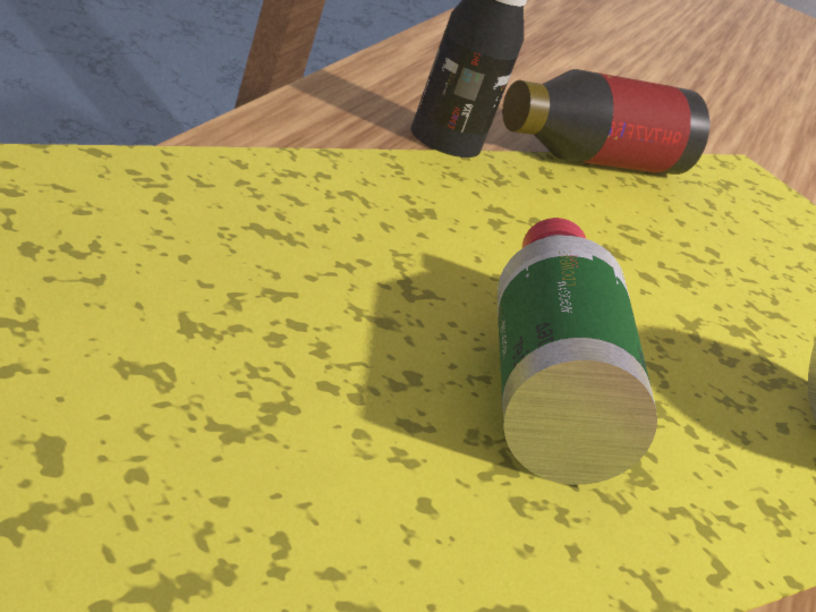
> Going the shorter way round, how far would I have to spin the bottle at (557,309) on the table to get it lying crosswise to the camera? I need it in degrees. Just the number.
88
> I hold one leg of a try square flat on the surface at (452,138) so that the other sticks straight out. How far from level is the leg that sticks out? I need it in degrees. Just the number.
0
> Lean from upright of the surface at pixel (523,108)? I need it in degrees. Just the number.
0
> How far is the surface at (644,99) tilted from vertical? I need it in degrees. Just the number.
58
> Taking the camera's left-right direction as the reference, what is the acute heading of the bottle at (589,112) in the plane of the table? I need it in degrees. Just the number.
22
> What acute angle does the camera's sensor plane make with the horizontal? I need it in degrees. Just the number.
61
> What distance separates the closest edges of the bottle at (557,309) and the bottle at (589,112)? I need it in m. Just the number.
0.159
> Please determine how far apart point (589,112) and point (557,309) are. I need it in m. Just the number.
0.273
